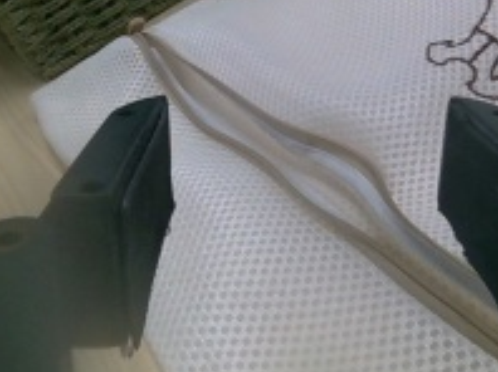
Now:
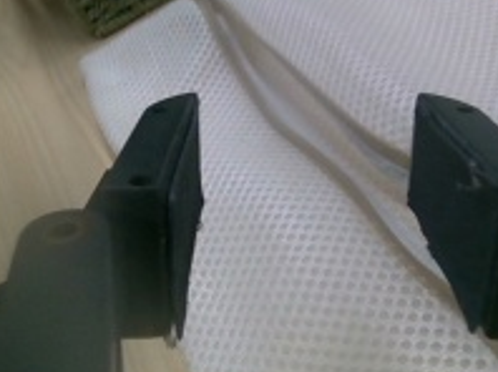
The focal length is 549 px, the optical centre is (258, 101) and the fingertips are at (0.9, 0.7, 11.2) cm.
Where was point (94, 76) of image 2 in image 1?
[44, 107]
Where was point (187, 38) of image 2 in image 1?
[125, 69]
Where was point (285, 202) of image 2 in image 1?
[227, 198]
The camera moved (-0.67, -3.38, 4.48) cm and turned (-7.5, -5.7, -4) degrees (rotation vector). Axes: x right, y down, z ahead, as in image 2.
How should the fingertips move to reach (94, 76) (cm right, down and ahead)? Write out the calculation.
Match in image 1: (44, 107)
Lens distortion: small
Corrected for the turn = (44, 107) rotated by (7.5, 5.7, 4) degrees = (106, 23)
Disparity in y = 23 - 76 = -53 px
Pixels from centre = 23 - 101 = -78 px
Depth = (focal length · move down - pixels from centre · move ahead) / disparity = (549 · (-3.38) - (-78) · 4.48) / (-53) = (-1855.62 - (-349.44)) / (-53) = -1506.18 / (-53) = 28.4 cm
Right of the camera = (x - centre x) · depth / focal length = (94 - 258) · 28.4 / 549 = -8.5 cm
Down from the camera = (y - centre y) · depth / focal length = (76 - 101) · 28.4 / 549 = -1.3 cm
Offset = (right, down, depth) - fingertips = (-8.5, -1.3, 28.4) - (0.9, 0.7, 11.2) = (-9.4, -2.0, 17.2) cm
Would the fingertips close on that exact spot? no
